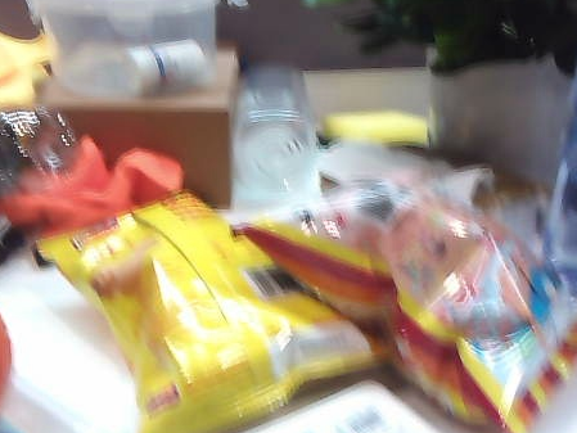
Of the surface at (554, 106) and the surface at (494, 249), which has the smaller depth? Answer in a sentence. Looking at the surface at (554, 106) and the surface at (494, 249), what sits nearer the lens is the surface at (494, 249).
Of the surface at (143, 297) and the surface at (215, 88), which has the smaller depth? Answer in a sentence. Looking at the surface at (143, 297) and the surface at (215, 88), what sits nearer the lens is the surface at (143, 297).
Of the surface at (530, 352) and the surface at (515, 127), which has the smaller depth? Answer in a sentence. Looking at the surface at (530, 352) and the surface at (515, 127), what sits nearer the lens is the surface at (530, 352).
Depth estimate for the surface at (273, 348), please. Answer in a sentence. The surface at (273, 348) is at a depth of 27.9cm.
Checking: how far is the surface at (554, 106) from the surface at (215, 88)? Answer in a sentence. From the surface at (554, 106) to the surface at (215, 88) it is 27.0cm.
